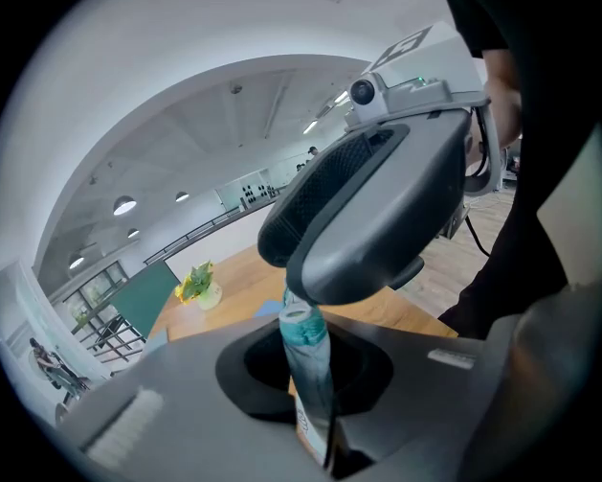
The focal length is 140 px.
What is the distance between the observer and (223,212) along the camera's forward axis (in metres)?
4.872

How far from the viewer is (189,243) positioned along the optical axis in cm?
82.2

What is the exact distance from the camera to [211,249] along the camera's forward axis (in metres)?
0.880

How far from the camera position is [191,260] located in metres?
0.845

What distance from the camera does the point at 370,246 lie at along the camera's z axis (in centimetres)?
4.1

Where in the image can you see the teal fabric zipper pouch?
(306, 340)

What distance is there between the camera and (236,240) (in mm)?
922

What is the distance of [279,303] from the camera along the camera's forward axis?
407 millimetres
